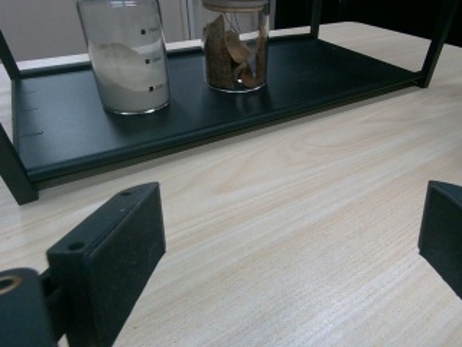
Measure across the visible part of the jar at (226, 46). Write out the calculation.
Real span ~ 5.9 cm
Edge pixels: (202, 46), (266, 46)
Span in pixels = 266 - 202 = 64 px
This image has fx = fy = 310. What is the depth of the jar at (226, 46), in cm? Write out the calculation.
Depth = focal length * real span / span in pixels = 310 * 5.9 / 64 = 28.6 cm
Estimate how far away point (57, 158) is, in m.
0.204
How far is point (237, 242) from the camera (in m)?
0.165
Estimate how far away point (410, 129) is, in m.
0.277
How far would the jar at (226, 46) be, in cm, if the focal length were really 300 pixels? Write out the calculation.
Depth = focal length * real span / span in pixels = 300 * 5.9 / 64 = 27.7 cm
